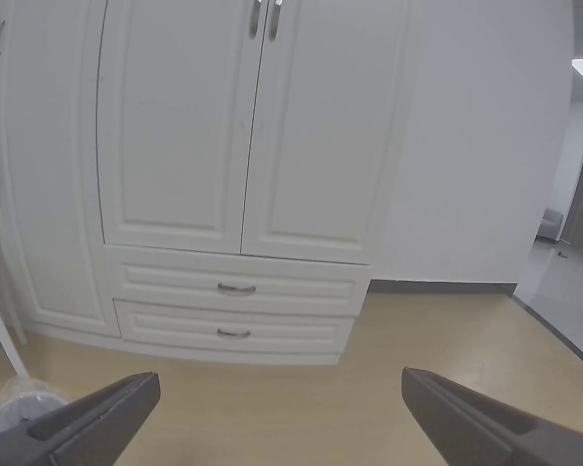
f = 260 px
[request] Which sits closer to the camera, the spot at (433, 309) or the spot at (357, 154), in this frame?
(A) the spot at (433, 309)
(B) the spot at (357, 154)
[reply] B
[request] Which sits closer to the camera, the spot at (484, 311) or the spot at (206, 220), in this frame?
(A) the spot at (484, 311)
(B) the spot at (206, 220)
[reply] B
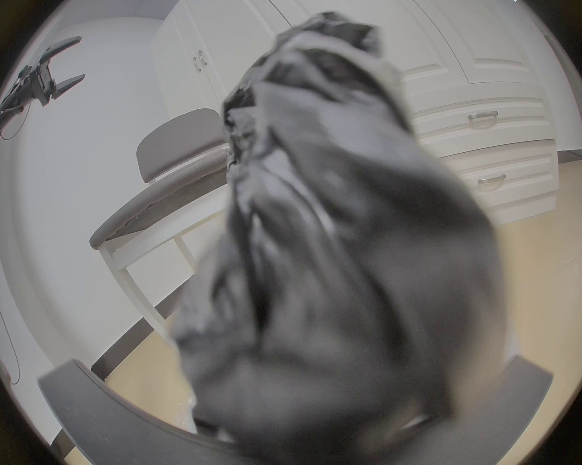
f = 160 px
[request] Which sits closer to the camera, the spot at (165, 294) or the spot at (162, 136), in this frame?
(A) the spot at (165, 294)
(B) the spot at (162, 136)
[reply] B
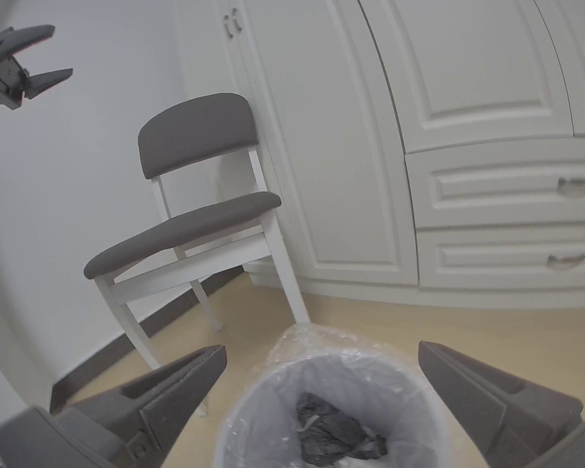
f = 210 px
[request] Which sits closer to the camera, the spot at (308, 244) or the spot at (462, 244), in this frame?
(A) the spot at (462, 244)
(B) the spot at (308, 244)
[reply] A
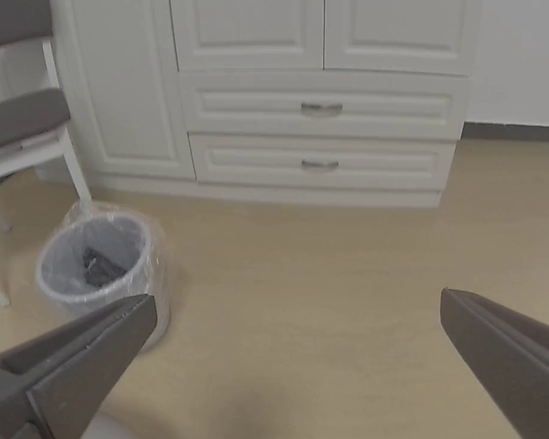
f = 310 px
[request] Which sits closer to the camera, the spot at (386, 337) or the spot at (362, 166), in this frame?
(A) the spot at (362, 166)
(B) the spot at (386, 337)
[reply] B
